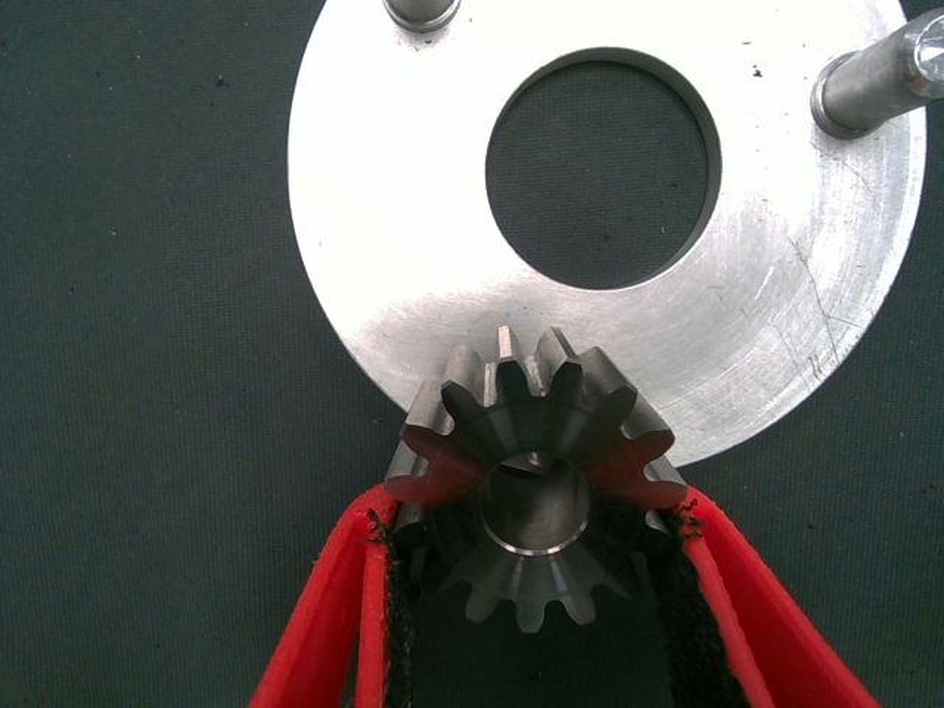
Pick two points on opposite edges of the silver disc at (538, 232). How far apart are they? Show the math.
Physical span ≈ 13.6 cm
Edge pixels: (297, 232), (909, 232)
Span in the image = 909 − 297 = 612 px
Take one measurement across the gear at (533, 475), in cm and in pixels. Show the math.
Physical span ≈ 3.6 cm
Edge pixels: (439, 549), (637, 395)
Span in the image = √((637 − 439)² + (549 − 395)²) = 251 px
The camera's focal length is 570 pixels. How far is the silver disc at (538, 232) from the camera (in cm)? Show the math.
Depth = focal length × physical span / span in the image = 570 × 13.6 / 612 = 12.7 cm
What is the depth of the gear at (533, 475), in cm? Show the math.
Depth = focal length × physical span / span in the image = 570 × 3.6 / 251 = 8.2 cm
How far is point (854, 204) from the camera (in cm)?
12.3
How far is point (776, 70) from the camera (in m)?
0.119
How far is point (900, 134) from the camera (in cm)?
12.1
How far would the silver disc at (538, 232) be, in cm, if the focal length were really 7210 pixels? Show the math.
Depth = focal length × physical span / span in the image = 7210 × 13.6 / 612 = 160.2 cm
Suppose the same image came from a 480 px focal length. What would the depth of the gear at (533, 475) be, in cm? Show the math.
Depth = focal length × physical span / span in the image = 480 × 3.6 / 251 = 6.9 cm
